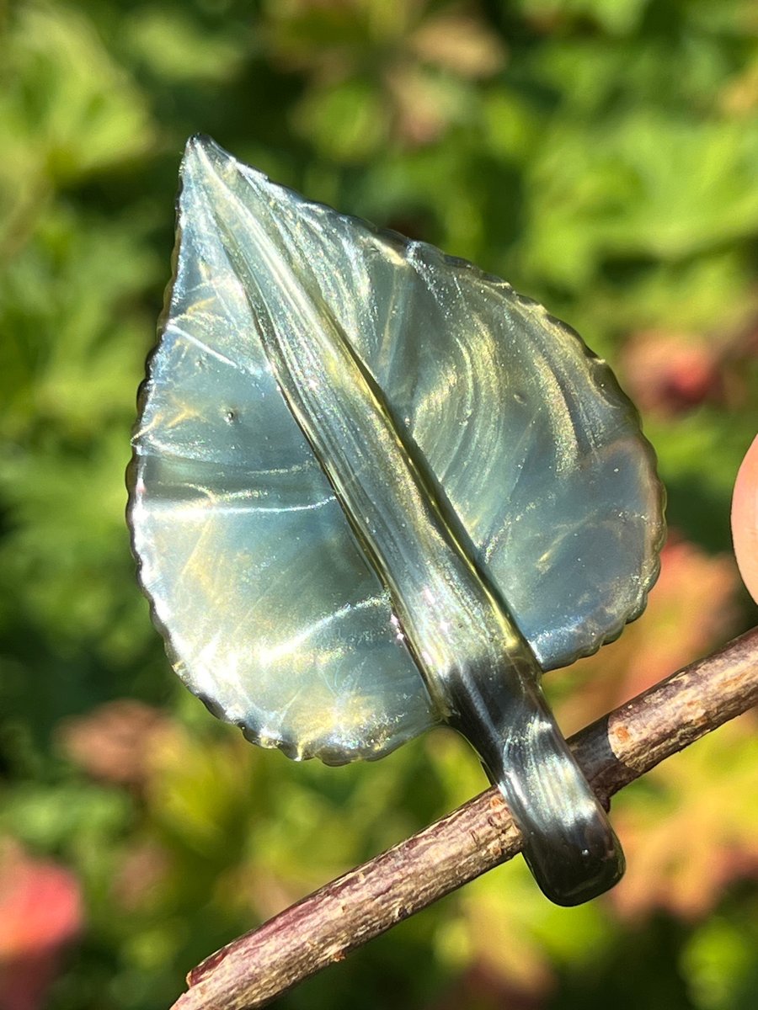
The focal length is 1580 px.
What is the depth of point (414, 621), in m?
0.099
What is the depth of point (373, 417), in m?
0.100
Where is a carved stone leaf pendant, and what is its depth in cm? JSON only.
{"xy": [384, 501], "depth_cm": 10.0}
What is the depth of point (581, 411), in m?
0.101
